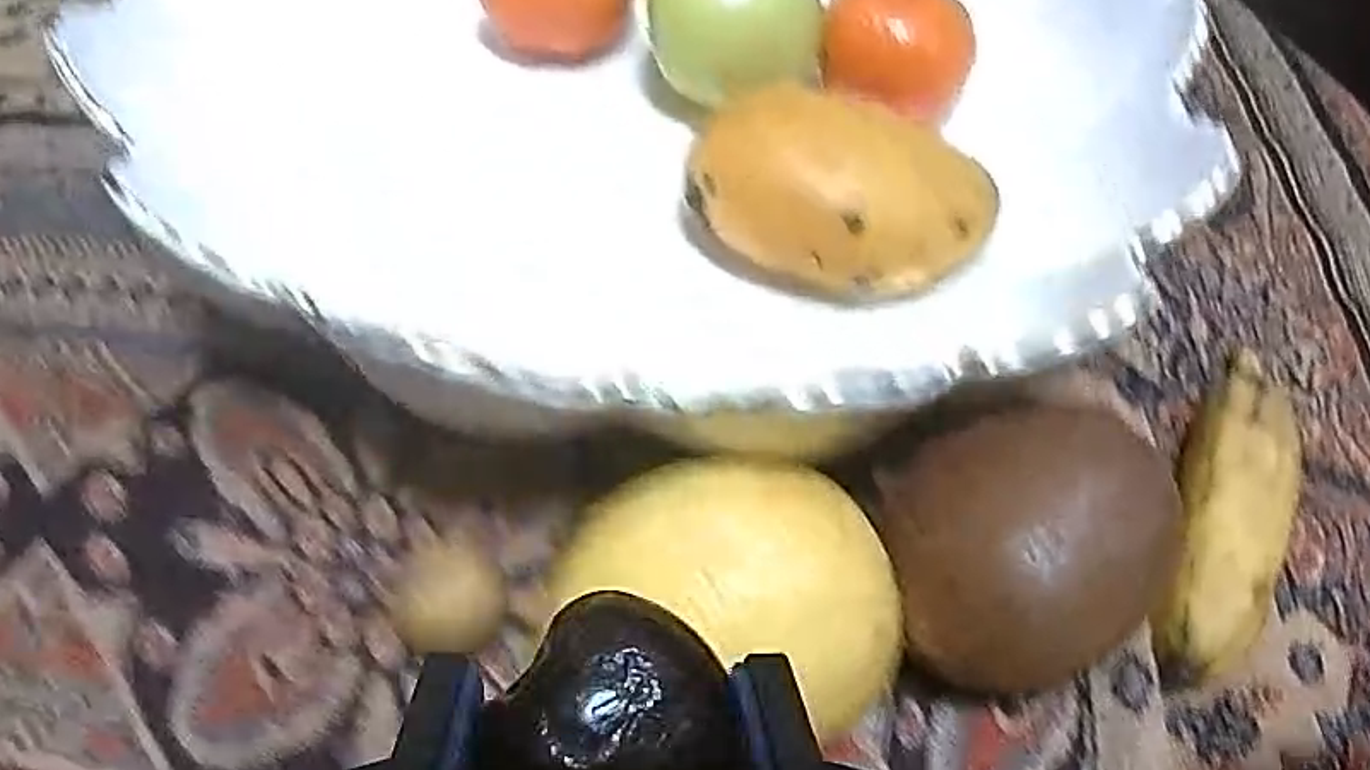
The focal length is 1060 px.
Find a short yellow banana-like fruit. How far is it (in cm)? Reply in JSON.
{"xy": [1234, 515], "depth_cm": 19.9}
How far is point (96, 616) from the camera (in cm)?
19.4
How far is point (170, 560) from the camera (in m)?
0.203
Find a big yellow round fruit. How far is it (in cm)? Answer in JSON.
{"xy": [738, 567], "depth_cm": 16.0}
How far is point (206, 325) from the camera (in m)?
0.238
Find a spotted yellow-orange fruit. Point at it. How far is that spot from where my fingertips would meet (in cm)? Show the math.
Where the fingertips would meet: pixel (599, 692), depth: about 13.1 cm
Spotted yellow-orange fruit: pixel (844, 194), depth: about 22.2 cm
Ahead = object depth - fingertip depth = 22.2 - 13.1 = 9.1 cm
Right of the fingertips: about 5.3 cm
Down from the fingertips: about -8.4 cm
Total distance = sqrt(ahead^2 + right^2 + down^2) = sqrt(9.1^2 + 5.3^2 + (-8.4)^2) = 13.5 cm
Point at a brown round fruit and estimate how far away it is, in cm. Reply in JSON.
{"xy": [1037, 541], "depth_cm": 17.5}
